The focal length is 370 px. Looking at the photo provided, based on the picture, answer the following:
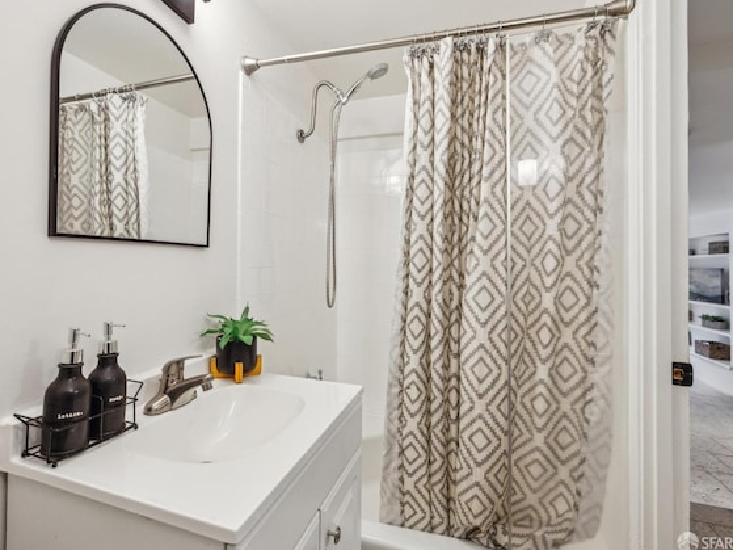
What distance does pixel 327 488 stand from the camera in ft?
2.76

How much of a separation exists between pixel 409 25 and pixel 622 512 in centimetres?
203

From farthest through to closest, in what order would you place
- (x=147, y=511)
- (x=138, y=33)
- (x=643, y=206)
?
(x=643, y=206) → (x=138, y=33) → (x=147, y=511)

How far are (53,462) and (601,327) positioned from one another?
1.48m

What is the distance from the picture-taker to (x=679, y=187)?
1.13 metres

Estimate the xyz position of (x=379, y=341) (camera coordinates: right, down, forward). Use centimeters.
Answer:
(7, 42, 230)

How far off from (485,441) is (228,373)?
886 mm

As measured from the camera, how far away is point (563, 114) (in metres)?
1.26

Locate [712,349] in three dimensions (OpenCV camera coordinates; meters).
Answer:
(4.54, 0.98, 5.12)

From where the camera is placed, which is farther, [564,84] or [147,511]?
[564,84]

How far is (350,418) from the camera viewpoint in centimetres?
101

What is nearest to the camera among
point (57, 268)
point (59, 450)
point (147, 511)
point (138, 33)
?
point (147, 511)

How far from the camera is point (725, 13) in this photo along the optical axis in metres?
1.51

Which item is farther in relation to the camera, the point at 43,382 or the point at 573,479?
the point at 573,479

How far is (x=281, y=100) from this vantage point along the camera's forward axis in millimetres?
1670

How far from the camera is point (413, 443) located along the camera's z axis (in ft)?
4.47

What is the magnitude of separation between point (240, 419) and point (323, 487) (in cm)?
35

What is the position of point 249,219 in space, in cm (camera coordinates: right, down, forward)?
(-47, -22, 144)

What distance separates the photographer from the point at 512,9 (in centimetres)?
156

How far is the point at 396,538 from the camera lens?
4.18 feet

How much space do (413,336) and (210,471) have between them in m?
0.87

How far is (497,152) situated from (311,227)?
3.41ft

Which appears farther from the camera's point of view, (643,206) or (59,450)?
(643,206)
